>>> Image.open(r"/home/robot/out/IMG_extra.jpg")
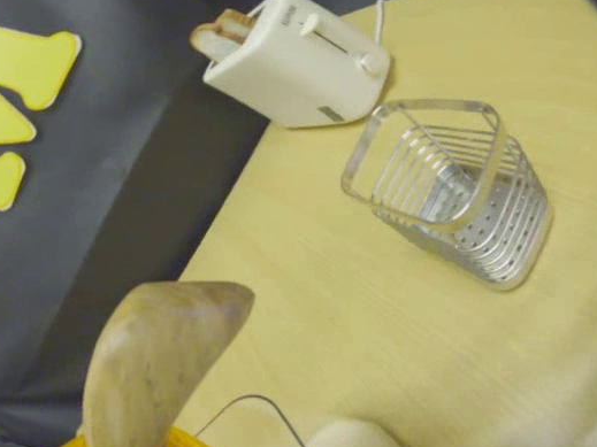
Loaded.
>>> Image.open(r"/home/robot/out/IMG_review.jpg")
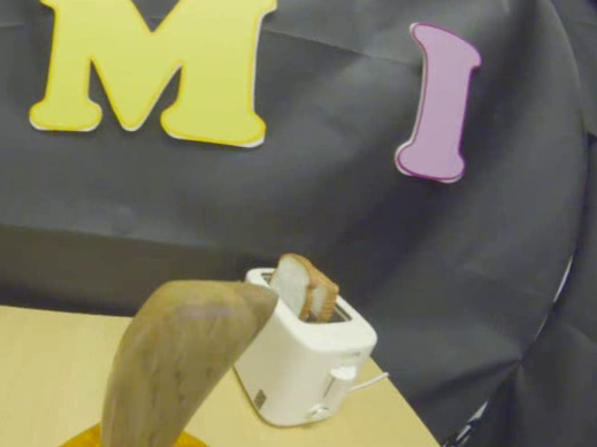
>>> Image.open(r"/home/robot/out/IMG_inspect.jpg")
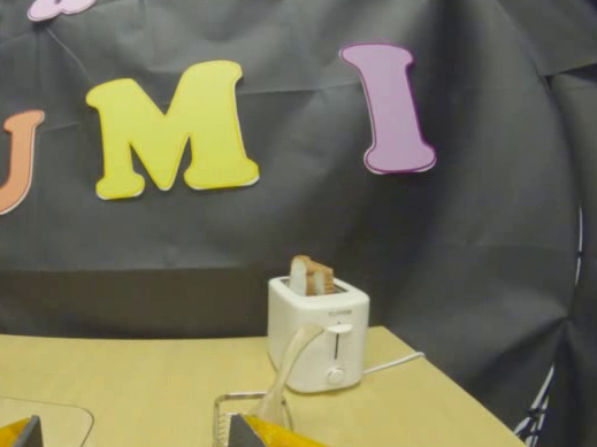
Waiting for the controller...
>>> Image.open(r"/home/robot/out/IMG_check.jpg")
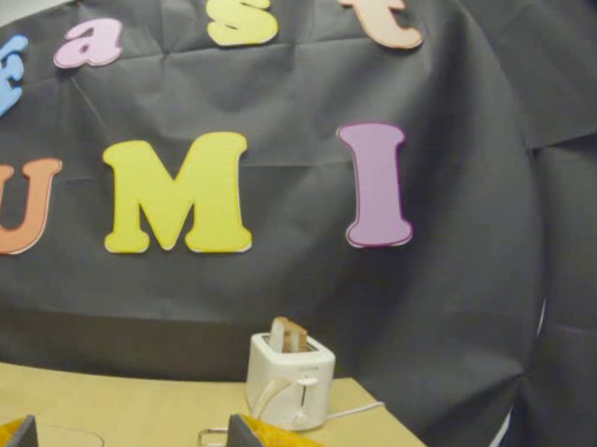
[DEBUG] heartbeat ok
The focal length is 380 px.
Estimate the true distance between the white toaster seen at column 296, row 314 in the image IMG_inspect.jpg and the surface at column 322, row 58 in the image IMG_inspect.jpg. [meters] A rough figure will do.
About 0.59 metres.
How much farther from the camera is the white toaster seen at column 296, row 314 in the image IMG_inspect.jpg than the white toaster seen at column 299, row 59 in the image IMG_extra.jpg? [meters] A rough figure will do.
0.15 metres.
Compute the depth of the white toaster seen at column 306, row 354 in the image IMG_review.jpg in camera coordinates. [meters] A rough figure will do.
About 0.40 metres.
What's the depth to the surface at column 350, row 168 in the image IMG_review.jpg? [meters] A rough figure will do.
About 0.59 metres.
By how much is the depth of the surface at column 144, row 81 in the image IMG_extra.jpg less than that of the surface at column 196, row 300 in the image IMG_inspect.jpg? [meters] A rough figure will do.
0.22 metres.
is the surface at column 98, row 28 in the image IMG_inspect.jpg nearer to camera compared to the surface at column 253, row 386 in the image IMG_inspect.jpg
No.
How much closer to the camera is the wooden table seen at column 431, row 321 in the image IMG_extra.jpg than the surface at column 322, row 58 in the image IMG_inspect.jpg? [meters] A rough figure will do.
0.48 metres.
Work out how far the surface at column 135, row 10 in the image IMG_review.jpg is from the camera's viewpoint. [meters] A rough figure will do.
About 0.46 metres.
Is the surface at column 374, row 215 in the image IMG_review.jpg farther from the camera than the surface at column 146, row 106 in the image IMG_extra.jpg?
Yes.
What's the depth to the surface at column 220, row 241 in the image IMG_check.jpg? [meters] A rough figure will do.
About 0.82 metres.
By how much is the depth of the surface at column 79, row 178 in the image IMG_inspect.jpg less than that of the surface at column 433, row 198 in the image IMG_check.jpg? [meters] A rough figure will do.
0.12 metres.
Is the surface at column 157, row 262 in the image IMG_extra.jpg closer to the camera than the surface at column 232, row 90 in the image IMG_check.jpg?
Yes.
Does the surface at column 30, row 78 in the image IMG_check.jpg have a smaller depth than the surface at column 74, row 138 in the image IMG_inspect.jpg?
No.
